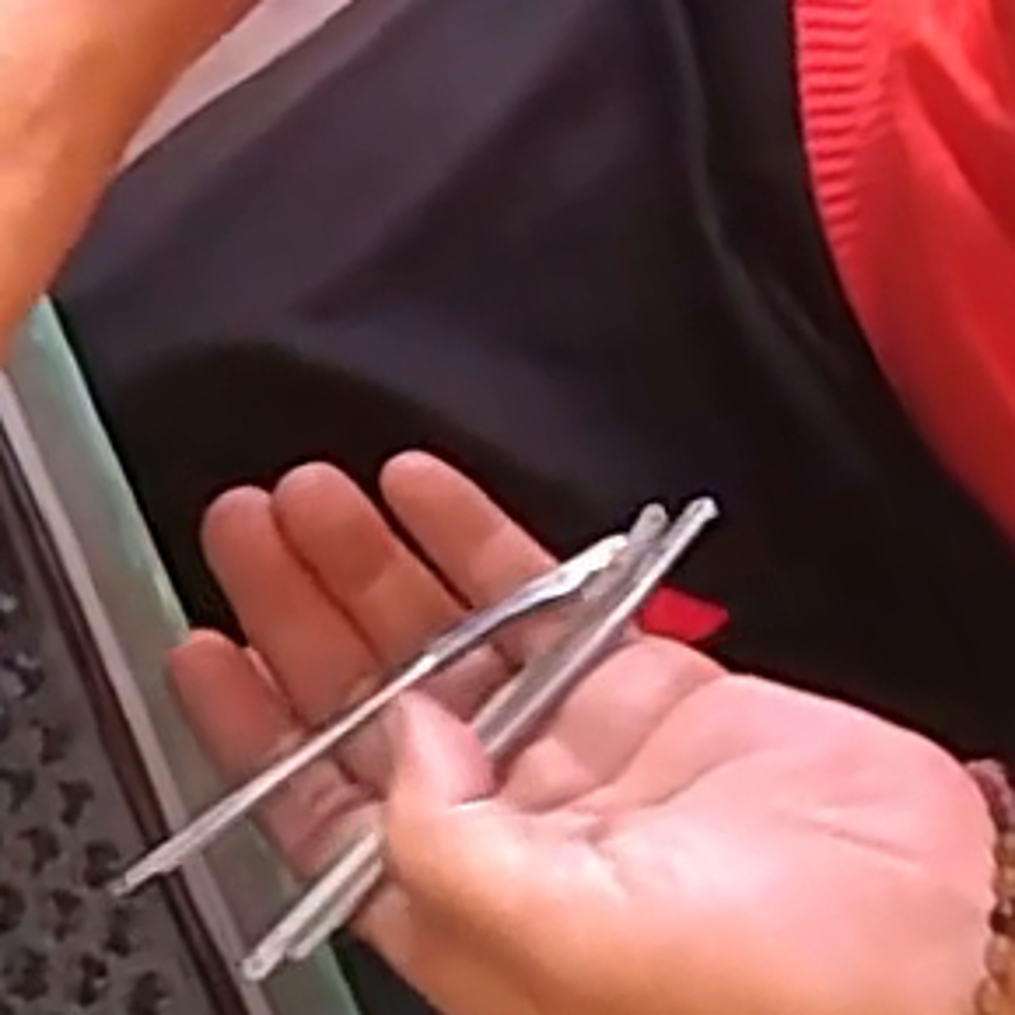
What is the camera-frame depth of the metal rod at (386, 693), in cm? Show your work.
Edges: (108, 890), (622, 535)
Actual size across the view ≈ 10.7 cm
Apparent size = √((622 - 108)² + (890 - 535)²) = 625 px
Focal length ≈ 1980 px
Distance = focal length × actual size / apparent size = 1980 × 10.7 / 625 = 33.9 cm
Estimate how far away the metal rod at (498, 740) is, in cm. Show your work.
Edges: (710, 500), (258, 982)
Actual size across the view ≈ 11.1 cm
Apparent size = √((710 - 258)² + (982 - 500)²) = 661 px
Distance = focal length × actual size / apparent size = 1980 × 11.1 / 661 = 33.2 cm
